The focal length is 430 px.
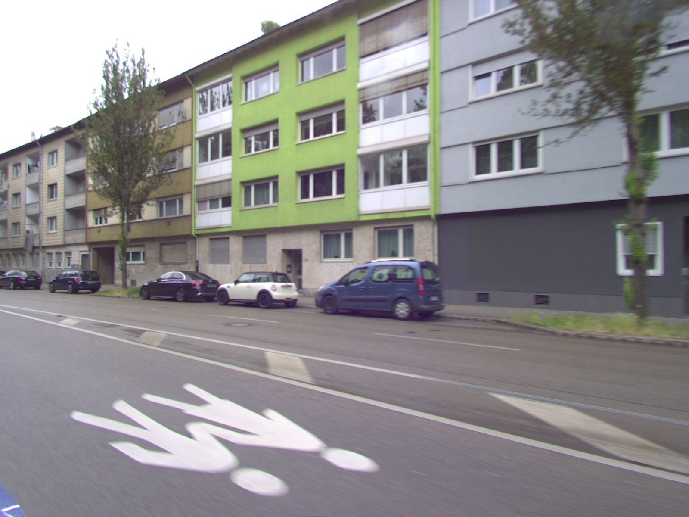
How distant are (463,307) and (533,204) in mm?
4269

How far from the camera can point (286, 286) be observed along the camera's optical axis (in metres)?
16.8

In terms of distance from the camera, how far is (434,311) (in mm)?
12890

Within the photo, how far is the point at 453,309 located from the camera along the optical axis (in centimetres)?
1572

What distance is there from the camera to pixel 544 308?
14995 mm

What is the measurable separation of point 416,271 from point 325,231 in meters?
8.33

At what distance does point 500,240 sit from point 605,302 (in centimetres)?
379

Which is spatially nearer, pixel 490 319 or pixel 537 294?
pixel 490 319

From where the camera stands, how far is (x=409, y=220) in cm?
1793

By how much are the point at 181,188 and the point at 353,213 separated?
13.1 m

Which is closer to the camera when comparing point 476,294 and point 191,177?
point 476,294

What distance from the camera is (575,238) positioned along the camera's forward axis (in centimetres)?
1454

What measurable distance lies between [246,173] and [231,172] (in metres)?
1.27

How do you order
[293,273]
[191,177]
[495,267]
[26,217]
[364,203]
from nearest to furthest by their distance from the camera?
1. [495,267]
2. [364,203]
3. [293,273]
4. [191,177]
5. [26,217]

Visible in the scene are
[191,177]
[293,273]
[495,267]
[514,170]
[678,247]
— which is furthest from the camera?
[191,177]

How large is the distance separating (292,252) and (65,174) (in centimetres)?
2648

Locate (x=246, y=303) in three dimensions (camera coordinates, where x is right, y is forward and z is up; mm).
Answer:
(-3872, 16777, -1728)

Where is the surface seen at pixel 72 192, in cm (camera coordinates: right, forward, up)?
(-2397, 3634, 561)

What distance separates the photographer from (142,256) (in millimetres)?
29772

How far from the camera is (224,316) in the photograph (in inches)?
537

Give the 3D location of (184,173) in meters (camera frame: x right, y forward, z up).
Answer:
(-10.06, 26.32, 5.18)

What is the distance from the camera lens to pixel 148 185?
23.5 metres
